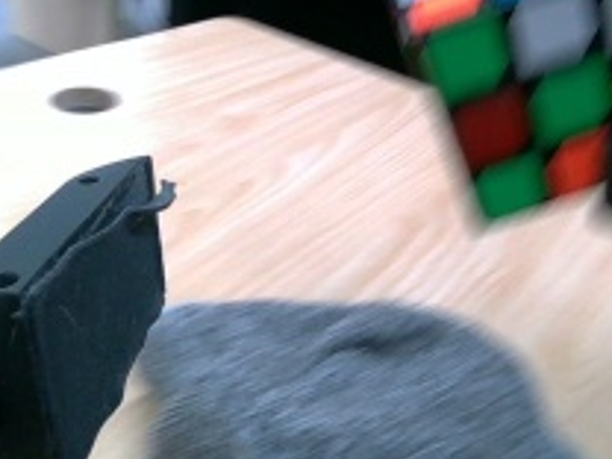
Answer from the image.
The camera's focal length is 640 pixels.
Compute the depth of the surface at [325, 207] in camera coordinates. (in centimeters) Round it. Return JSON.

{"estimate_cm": 41}

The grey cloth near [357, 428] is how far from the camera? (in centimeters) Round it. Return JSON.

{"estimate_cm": 24}

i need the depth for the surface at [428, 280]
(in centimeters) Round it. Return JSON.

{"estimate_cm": 36}

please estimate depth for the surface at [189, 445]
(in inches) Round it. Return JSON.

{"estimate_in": 9}

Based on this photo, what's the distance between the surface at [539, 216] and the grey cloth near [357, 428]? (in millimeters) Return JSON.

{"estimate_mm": 248}

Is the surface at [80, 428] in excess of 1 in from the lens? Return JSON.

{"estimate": true}

